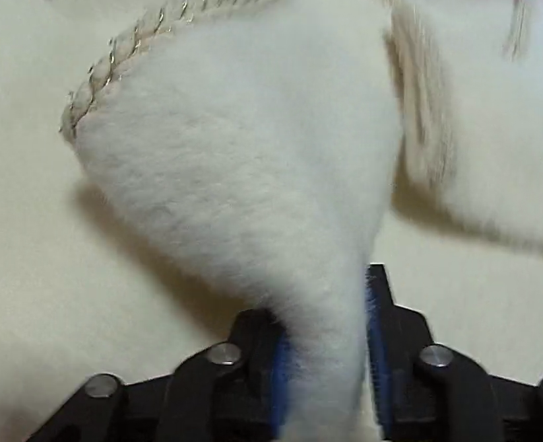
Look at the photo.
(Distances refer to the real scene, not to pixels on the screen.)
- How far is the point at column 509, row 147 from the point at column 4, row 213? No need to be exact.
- It's about 10 inches.
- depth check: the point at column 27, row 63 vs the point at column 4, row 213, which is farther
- The point at column 27, row 63.
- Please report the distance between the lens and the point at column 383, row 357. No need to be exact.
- It's 3 inches away.
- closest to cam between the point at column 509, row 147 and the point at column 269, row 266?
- The closer one is the point at column 269, row 266.
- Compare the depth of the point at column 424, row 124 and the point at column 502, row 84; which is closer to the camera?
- Pretty sure it's the point at column 424, row 124.
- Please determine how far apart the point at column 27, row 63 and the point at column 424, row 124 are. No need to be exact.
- I get 8 inches.
